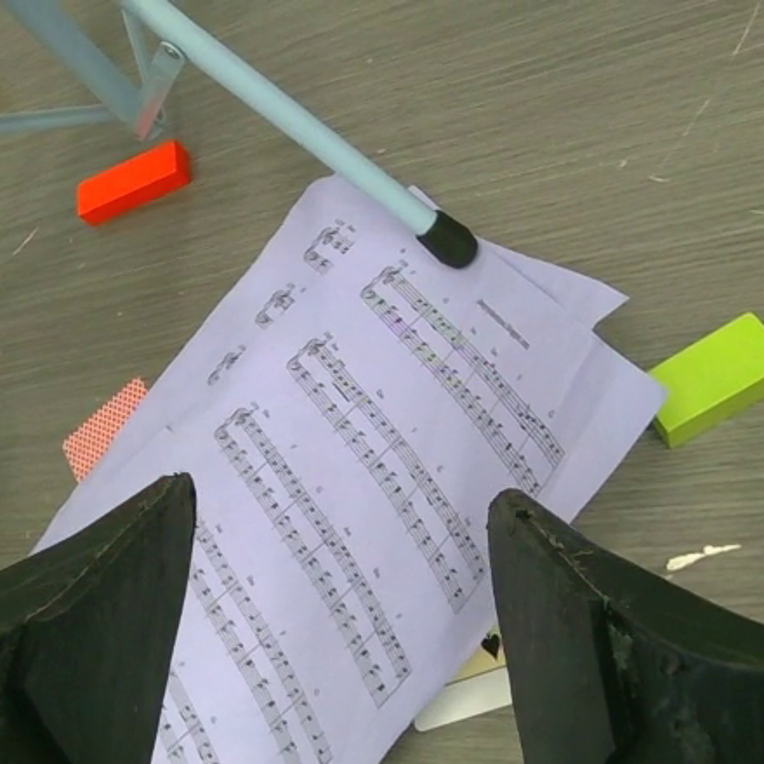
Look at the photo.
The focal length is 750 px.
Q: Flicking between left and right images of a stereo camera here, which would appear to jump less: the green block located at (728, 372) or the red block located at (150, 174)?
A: The red block.
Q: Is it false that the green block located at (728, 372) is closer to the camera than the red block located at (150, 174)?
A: No.
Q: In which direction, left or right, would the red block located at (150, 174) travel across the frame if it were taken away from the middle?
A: Left.
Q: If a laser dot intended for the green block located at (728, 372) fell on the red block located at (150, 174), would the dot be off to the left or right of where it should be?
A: Left.
